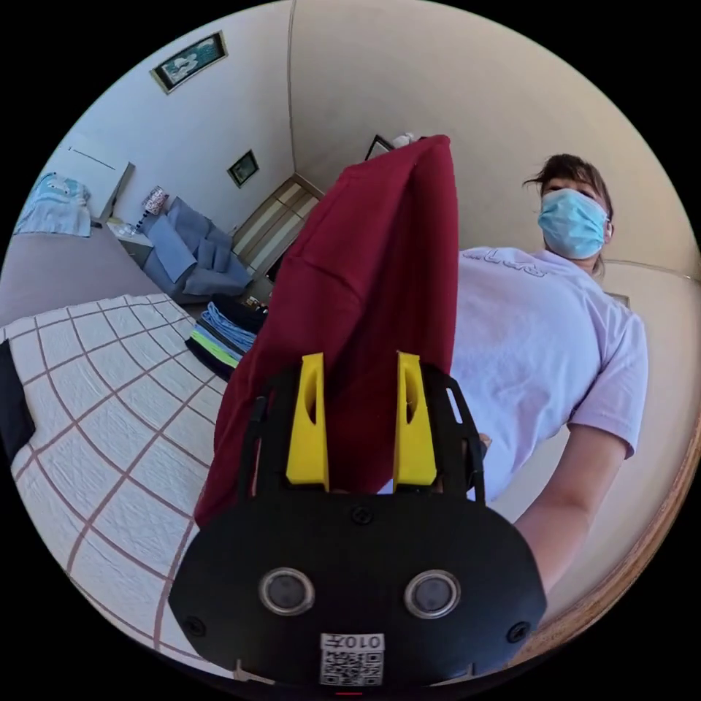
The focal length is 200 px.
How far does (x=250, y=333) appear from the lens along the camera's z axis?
1.122 m

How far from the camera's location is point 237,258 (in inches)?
173.48

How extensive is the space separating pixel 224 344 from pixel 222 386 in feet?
0.835

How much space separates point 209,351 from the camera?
108.3 cm

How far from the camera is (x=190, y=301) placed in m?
2.376

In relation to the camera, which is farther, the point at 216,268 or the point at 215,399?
the point at 216,268

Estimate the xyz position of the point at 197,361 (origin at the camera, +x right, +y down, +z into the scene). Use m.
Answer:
(-0.953, 0.032, 1.036)

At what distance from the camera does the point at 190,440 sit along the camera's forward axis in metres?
0.616

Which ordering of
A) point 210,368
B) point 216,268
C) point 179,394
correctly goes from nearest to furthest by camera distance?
point 179,394 → point 210,368 → point 216,268

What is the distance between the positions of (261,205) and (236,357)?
17.413 ft

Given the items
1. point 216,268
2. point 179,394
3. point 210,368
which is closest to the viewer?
point 179,394

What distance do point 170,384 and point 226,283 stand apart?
343.8cm

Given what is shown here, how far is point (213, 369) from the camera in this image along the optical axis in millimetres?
1108

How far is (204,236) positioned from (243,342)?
10.991ft

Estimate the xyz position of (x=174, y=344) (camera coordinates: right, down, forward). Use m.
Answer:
(-1.089, -0.075, 0.956)

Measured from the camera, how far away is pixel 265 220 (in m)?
4.358

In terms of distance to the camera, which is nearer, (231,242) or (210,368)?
(210,368)

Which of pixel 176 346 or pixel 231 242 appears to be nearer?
pixel 176 346

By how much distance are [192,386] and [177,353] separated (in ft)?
0.861

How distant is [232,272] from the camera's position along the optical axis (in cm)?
398.1

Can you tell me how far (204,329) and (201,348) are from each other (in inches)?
4.82

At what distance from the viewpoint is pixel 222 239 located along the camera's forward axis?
11.188 feet

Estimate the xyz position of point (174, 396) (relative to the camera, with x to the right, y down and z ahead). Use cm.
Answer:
(-82.6, 18.5, 71.5)
